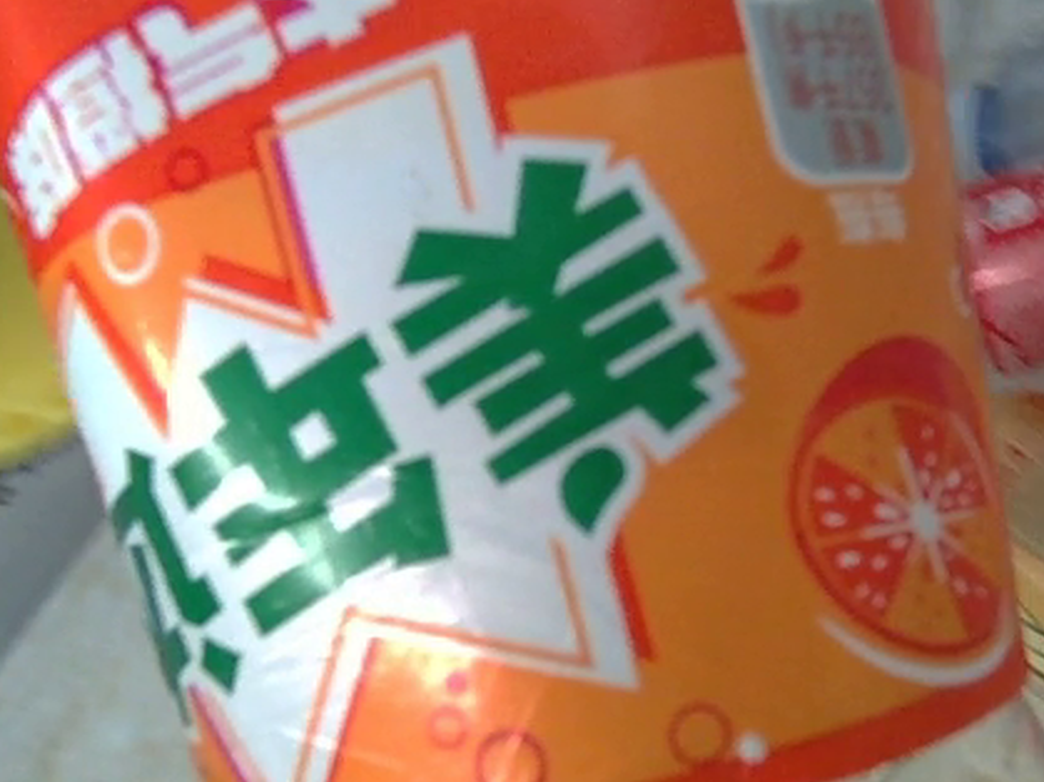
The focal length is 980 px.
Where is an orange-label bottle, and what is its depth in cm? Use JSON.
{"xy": [487, 212], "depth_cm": 5.3}
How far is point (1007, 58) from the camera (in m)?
0.353
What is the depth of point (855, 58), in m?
0.061
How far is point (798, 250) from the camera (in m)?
0.057
